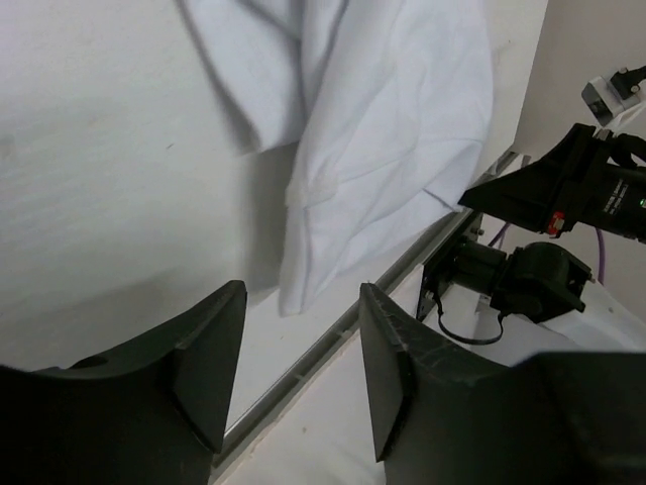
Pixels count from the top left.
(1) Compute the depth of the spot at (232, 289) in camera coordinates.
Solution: Approximately 5.2 in.
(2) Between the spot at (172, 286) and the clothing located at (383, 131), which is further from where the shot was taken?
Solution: The clothing located at (383, 131) is deeper.
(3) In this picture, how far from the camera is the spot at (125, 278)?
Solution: That's 6.3 in.
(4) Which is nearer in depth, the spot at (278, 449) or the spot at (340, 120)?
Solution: That's the spot at (340, 120).
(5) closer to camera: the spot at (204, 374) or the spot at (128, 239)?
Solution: The spot at (204, 374) is nearer the lens.
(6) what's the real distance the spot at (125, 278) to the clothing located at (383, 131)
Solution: Estimated: 5.6 in.
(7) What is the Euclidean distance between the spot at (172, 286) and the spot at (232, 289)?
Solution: Around 2.4 in.
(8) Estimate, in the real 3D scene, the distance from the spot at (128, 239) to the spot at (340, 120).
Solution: roughly 4.0 in
